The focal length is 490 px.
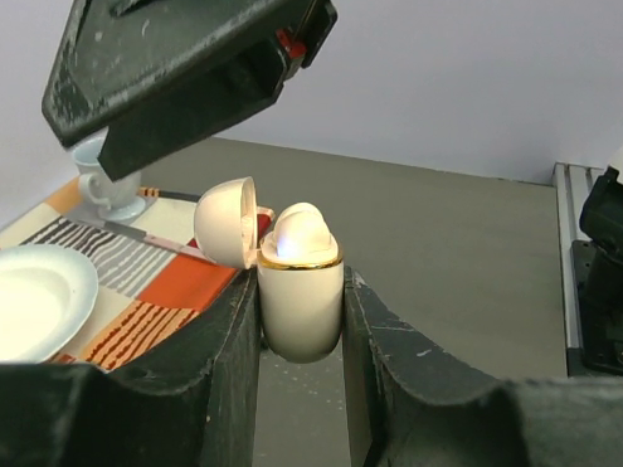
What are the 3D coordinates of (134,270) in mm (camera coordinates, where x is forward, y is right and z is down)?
(586, -213, 44)

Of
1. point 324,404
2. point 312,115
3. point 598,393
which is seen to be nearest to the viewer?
point 598,393

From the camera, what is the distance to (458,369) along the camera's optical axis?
77mm

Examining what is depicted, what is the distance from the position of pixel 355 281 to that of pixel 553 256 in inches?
21.28

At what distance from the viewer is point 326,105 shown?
0.841 m

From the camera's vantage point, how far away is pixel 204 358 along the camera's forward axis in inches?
3.28

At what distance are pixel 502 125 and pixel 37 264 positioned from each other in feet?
2.233

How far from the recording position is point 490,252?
1.985ft

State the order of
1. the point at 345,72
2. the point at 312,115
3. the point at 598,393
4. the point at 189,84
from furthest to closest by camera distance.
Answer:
the point at 312,115 → the point at 345,72 → the point at 189,84 → the point at 598,393

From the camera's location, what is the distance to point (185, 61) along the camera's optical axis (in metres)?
0.129

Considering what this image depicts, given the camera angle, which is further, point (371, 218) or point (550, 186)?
point (550, 186)

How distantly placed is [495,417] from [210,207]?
95mm

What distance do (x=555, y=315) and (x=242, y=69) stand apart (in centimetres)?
44.5

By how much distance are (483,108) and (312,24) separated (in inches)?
25.92

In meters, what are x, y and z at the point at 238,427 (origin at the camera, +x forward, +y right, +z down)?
(0.092, -0.014, 0.036)

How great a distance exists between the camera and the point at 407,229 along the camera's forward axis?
0.648 meters

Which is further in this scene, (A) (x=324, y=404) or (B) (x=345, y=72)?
(B) (x=345, y=72)

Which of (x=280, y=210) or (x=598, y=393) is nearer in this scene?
(x=598, y=393)

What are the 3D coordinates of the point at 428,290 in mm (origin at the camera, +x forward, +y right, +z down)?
(555, 130, 63)

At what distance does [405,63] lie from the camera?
76.0cm

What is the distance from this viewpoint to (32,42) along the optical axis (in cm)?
68.2

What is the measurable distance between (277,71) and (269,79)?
0.012 m

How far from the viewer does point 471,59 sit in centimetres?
72.8
